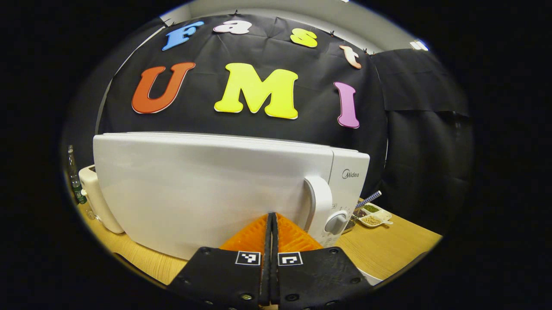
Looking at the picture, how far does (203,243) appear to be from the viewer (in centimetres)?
11.5

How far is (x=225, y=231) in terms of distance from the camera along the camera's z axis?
11.9cm

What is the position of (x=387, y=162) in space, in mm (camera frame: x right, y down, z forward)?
(722, 34, 657)

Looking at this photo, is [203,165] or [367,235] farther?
[367,235]

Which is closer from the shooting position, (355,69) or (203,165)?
(203,165)

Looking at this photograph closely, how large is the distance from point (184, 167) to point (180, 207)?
0.155 feet

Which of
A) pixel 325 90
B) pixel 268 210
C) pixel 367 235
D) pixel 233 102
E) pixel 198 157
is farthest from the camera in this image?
pixel 325 90

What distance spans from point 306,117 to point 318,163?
0.450 m

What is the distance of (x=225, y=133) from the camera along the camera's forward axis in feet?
1.503

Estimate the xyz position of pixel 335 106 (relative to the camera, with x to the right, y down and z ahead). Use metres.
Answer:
(0.282, -0.267, 0.543)

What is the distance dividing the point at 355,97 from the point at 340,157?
675 millimetres

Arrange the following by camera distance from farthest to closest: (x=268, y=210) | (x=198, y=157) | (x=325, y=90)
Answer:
(x=325, y=90), (x=268, y=210), (x=198, y=157)

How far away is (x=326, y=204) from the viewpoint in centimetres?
11.0

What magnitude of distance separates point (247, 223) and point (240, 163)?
71 millimetres

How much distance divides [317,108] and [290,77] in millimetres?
195

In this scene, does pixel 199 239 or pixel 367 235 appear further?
pixel 367 235

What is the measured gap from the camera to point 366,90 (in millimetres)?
599

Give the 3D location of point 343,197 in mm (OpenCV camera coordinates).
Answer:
(84, 55, 144)

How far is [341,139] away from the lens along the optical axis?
0.568 metres

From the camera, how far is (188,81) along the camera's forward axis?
1.281 ft

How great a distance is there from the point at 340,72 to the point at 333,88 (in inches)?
6.54

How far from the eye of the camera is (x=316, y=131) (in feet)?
1.763

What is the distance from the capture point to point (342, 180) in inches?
5.45
